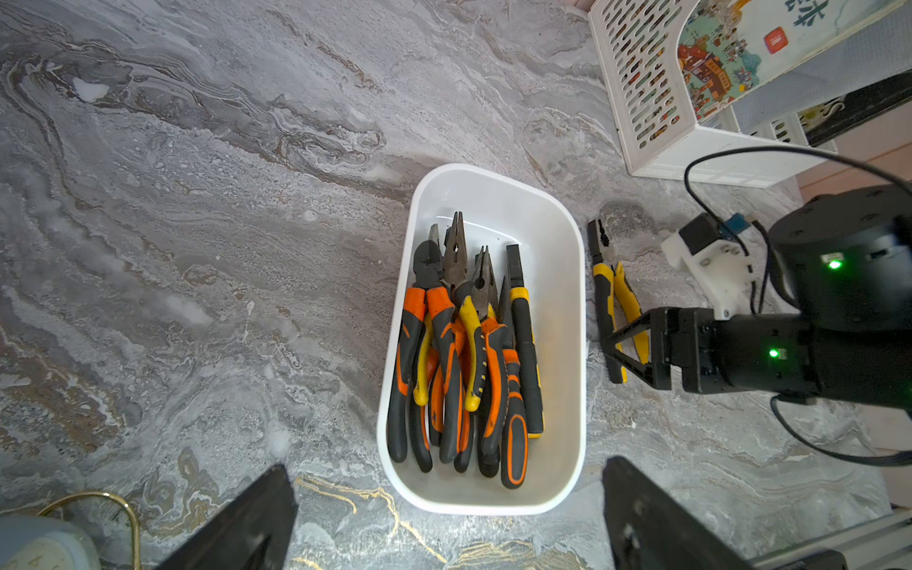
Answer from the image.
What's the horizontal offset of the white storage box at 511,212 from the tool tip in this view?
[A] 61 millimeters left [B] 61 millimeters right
[B]
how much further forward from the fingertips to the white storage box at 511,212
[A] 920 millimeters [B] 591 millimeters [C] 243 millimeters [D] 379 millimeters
[C]
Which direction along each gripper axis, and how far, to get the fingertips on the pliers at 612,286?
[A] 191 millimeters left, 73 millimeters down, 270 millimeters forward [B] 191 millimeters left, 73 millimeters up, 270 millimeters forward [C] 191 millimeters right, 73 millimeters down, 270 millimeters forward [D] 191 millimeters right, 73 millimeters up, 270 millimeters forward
[C]
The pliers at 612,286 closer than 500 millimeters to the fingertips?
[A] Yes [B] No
[A]
